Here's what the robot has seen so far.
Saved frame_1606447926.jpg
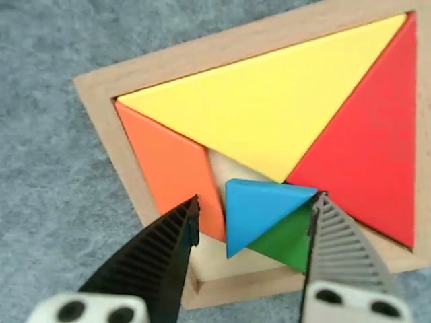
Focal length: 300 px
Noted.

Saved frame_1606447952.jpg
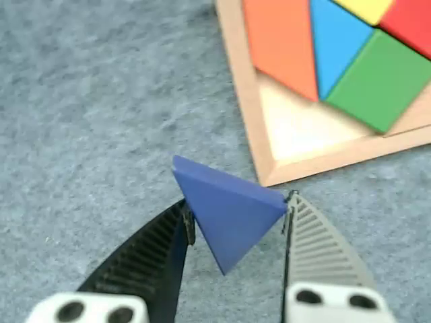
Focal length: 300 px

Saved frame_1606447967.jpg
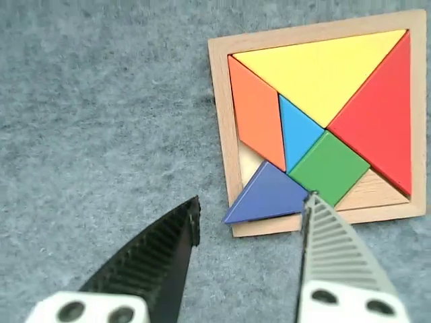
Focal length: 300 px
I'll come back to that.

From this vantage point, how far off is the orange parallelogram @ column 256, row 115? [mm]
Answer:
177 mm
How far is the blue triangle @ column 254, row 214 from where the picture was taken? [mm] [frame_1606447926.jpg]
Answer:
117 mm
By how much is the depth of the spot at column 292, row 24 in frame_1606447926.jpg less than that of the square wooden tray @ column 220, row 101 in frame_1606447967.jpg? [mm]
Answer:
83 mm
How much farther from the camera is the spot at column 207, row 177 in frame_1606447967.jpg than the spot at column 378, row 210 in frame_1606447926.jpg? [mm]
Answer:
72 mm
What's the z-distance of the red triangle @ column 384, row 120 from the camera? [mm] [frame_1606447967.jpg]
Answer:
176 mm
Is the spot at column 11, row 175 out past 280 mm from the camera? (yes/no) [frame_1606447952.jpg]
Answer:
No
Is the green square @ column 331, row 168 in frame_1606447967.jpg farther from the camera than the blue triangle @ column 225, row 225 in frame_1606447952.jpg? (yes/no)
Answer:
Yes
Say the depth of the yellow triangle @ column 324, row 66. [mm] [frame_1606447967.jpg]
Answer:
171 mm
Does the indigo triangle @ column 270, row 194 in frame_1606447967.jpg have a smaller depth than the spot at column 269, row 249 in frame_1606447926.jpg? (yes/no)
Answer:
No
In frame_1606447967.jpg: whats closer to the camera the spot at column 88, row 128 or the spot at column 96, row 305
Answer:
The spot at column 96, row 305
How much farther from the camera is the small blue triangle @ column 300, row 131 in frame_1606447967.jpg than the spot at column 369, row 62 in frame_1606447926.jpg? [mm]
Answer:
80 mm
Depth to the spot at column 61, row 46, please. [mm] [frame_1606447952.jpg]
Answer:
143 mm
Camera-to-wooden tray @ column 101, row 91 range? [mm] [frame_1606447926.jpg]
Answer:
105 mm
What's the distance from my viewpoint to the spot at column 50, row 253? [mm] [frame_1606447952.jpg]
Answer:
192 mm
